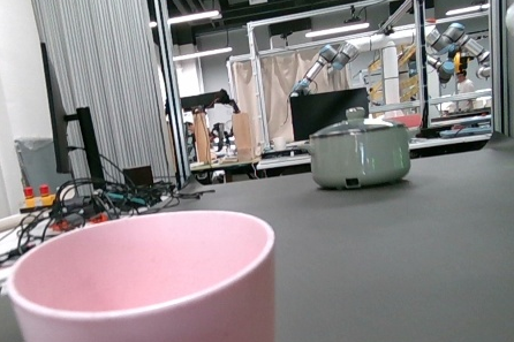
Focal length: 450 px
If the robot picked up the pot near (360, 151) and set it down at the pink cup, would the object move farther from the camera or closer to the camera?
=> closer
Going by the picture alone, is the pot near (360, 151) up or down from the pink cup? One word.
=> up
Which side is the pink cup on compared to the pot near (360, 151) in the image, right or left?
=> left
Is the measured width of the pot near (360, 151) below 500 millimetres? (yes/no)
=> yes
